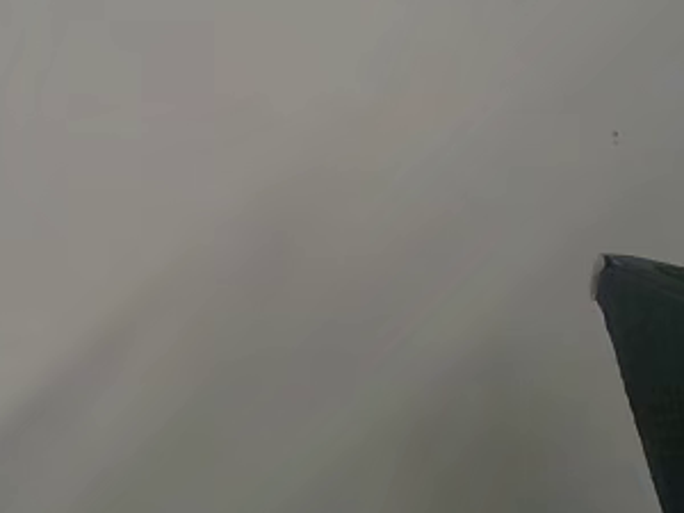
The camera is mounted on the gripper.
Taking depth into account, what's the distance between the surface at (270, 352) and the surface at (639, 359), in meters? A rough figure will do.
0.07
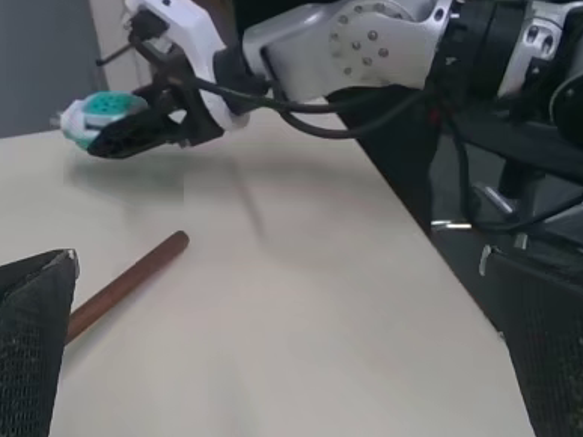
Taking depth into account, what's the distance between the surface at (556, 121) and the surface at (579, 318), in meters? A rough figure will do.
0.29
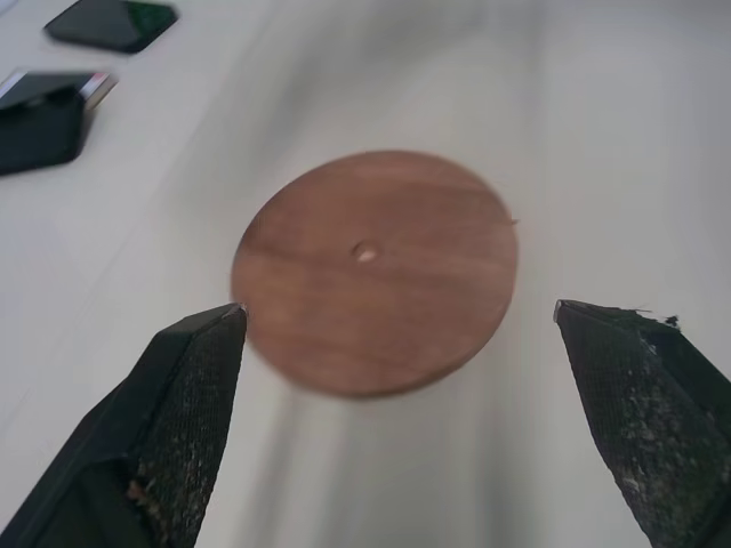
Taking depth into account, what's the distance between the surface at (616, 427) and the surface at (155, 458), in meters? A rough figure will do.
0.08
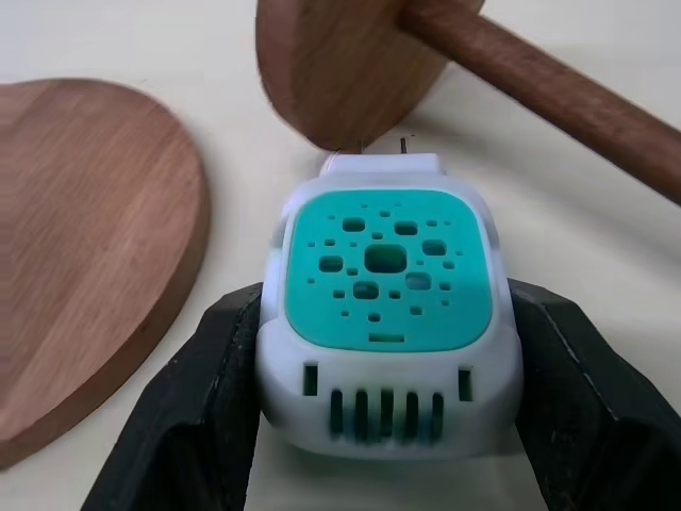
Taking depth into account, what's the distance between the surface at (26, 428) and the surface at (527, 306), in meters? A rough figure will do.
0.11
